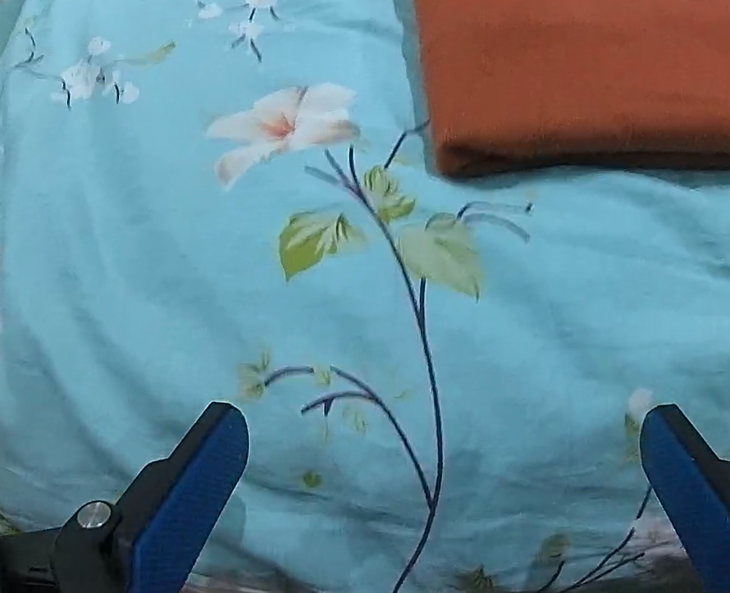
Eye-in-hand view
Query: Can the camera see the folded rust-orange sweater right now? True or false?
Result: true
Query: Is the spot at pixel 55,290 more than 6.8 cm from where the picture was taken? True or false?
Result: true
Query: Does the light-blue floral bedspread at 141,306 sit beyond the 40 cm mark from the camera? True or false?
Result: false
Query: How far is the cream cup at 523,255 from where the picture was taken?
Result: I don't see any cream cup in this image.
